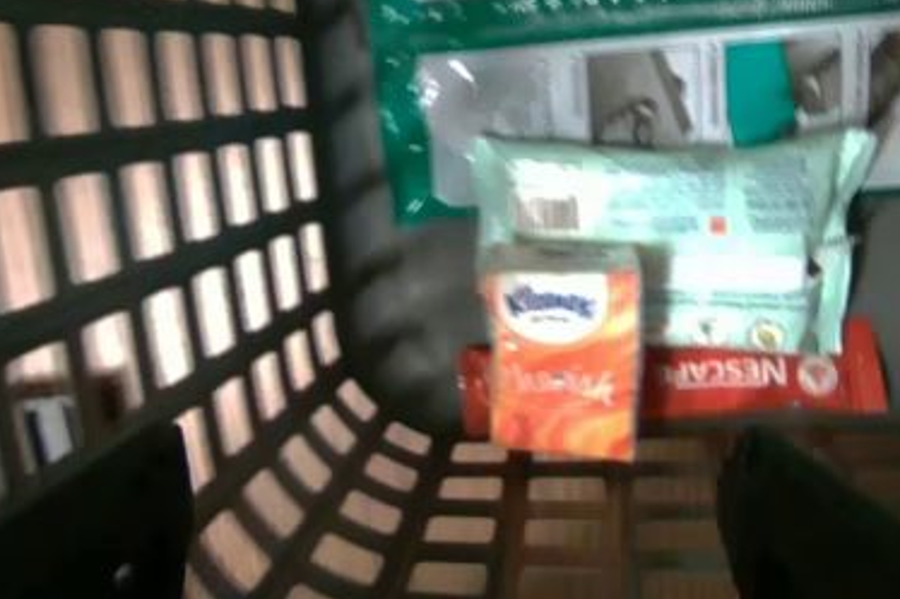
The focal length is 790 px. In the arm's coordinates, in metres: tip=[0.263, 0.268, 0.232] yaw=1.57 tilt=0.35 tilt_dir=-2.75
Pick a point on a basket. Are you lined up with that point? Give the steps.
Basket: pixel (87, 227)
Where the gripper would land: (523, 209)
Offset right in the picture ≈ -0.100 m
Offset up in the picture ≈ 0.011 m, after correcting for the viewing angle (in raw pixels, the point is below the landing spot)
Picture right, in the arm's axes = (cos(yaw), sin(yaw)) = (cos(1.57), sin(1.57)) = (0.001, 1.000)
Picture up, in the arm's axes = (-sin(yaw), cos(yaw)) = (-1.000, 0.001)
Move = offset right · picture right + offset up · picture up = -0.100 · (0.001, 1.000) + 0.011 · (-1.000, 0.001) = (-0.011, -0.100) m
Goal = tip + move = (0.263, 0.268) + (-0.011, -0.100) = (0.252, 0.168) m
Distance to move = √((-0.011)² + (-0.100)²) = 0.101 m
Lined up (within 0.02 m)? 0.101 ≥ 0.02, so no
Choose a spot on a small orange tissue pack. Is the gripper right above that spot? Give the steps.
Small orange tissue pack: pixel (561, 287)
Where the gripper would land: (523, 209)
Offset right in the picture ≈ 0.014 m
Offset up in the picture ≈ -0.020 m
Picture right, in the arm's axes = (cos(yaw), sin(yaw)) = (cos(1.57), sin(1.57)) = (0.001, 1.000)
Picture up, in the arm's axes = (-sin(yaw), cos(yaw)) = (-1.000, 0.001)
Move = offset right · picture right + offset up · picture up = 0.014 · (0.001, 1.000) + (-0.020) · (-1.000, 0.001) = (0.020, 0.014) m
Goal = tip + move = (0.263, 0.268) + (0.020, 0.014) = (0.283, 0.282) m
Distance to move = √(0.020² + 0.014²) = 0.024 m
Lined up (within 0.02 m)? 0.024 ≥ 0.02, so no
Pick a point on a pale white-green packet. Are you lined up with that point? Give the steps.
Pale white-green packet: pixel (727, 212)
Where the gripper would land: (523, 209)
Offset right in the picture ≈ 0.069 m
Offset up in the picture ≈ 0.003 m
Picture right, in the arm's axes = (cos(yaw), sin(yaw)) = (cos(1.57), sin(1.57)) = (0.001, 1.000)
Picture up, in the arm's axes = (-sin(yaw), cos(yaw)) = (-1.000, 0.001)
Move = offset right · picture right + offset up · picture up = 0.069 · (0.001, 1.000) + 0.003 · (-1.000, 0.001) = (-0.003, 0.069) m
Goal = tip + move = (0.263, 0.268) + (-0.003, 0.069) = (0.260, 0.337) m
Distance to move = √((-0.003)² + 0.069²) = 0.069 m
Lined up (within 0.02 m)? 0.069 ≥ 0.02, so no
